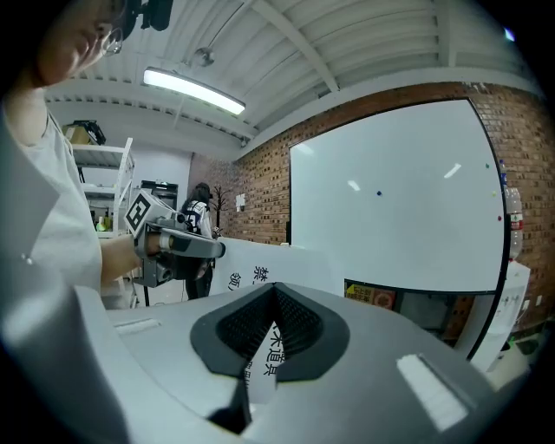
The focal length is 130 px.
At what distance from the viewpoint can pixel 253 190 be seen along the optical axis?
2.020 metres

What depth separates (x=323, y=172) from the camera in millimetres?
731

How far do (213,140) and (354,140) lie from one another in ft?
7.798

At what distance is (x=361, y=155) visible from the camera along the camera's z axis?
0.578 meters

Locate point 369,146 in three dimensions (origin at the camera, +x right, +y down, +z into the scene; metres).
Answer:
(0.483, -0.389, 0.541)

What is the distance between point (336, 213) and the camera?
674 millimetres

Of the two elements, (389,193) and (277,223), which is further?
(277,223)

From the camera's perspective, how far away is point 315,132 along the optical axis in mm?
1321

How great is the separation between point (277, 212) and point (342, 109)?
144.1cm

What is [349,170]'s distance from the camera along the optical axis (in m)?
0.625

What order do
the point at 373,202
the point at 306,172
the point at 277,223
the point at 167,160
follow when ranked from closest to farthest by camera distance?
the point at 373,202
the point at 306,172
the point at 277,223
the point at 167,160

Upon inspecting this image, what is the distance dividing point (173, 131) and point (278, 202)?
2.108 metres

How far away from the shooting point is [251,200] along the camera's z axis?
2047 mm

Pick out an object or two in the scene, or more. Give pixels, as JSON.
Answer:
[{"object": "printed sheet", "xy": [270, 354]}]

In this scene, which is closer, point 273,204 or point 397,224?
point 397,224

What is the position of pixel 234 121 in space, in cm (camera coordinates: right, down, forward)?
(-72.1, -167.9, 184.9)

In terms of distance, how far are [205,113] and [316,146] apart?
1.926m

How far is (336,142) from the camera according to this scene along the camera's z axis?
0.676 metres
